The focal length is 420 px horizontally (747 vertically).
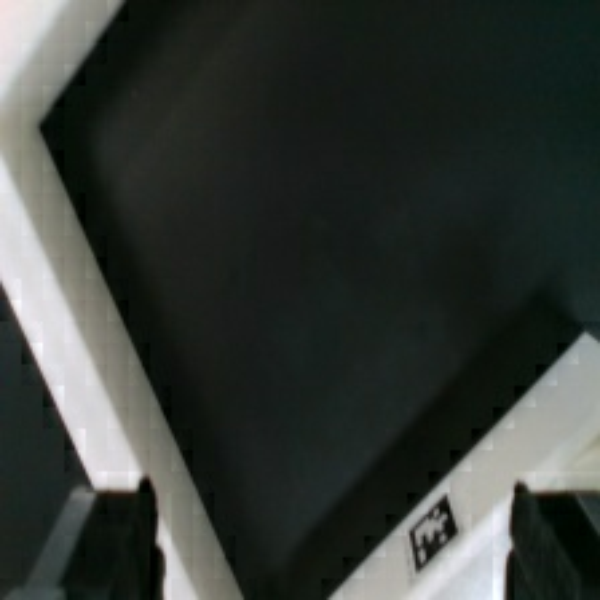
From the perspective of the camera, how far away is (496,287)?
0.187m

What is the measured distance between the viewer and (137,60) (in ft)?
0.618

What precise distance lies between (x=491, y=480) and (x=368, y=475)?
0.053 meters

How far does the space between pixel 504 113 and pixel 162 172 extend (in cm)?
15.1

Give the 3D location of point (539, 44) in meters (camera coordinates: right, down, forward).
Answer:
(0.097, -0.058, 0.175)

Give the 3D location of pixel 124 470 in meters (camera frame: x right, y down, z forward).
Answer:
(-0.076, 0.042, 0.180)

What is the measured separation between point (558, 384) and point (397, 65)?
0.103 meters

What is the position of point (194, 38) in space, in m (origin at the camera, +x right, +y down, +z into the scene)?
(-0.048, -0.063, 0.186)

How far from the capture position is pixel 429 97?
181 millimetres

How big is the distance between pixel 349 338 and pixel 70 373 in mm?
120

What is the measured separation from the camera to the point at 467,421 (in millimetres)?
195

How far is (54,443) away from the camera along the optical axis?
0.211m

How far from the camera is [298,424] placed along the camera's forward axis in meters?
0.202

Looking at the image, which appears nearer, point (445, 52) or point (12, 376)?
point (445, 52)

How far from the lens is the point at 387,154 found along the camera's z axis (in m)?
0.185

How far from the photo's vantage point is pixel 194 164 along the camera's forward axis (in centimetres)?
19.2

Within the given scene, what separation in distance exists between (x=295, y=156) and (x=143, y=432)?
0.097m

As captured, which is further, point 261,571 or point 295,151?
point 261,571

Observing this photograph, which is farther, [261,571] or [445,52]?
[261,571]

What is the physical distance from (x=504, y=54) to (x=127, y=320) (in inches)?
7.11

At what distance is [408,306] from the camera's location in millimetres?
191
